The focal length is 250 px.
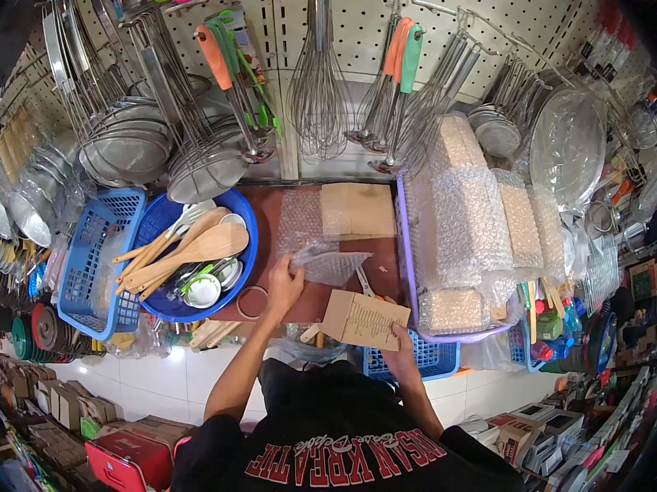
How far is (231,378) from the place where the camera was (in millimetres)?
372

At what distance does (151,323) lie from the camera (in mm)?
837

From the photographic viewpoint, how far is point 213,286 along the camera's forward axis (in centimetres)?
55.3

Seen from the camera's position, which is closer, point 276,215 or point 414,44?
point 414,44

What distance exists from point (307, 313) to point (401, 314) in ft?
0.839

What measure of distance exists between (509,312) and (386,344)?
0.360 metres

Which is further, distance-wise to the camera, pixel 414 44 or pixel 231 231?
pixel 231 231

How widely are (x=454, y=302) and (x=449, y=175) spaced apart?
0.842 ft

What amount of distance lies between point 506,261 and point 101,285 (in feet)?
3.293

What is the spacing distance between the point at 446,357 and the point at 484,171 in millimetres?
830

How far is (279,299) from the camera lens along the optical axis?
474 millimetres

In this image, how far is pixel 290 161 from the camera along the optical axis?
63.3cm

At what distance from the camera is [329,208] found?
2.271 feet

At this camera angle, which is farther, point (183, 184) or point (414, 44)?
point (183, 184)

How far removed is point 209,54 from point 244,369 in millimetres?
479

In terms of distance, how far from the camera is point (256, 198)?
0.673 meters

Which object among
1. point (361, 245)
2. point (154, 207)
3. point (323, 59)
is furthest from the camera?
point (361, 245)

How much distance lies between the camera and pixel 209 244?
0.530 metres

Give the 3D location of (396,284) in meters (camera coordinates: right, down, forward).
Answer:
(0.179, 0.101, 0.639)

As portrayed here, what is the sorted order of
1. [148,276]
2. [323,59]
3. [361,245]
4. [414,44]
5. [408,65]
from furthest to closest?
1. [361,245]
2. [148,276]
3. [323,59]
4. [408,65]
5. [414,44]

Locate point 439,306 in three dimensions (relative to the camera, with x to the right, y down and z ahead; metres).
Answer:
(0.224, 0.120, 0.463)

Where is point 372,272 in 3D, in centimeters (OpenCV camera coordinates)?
(11.6, 6.9, 65.8)

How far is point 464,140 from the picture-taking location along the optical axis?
38.7cm
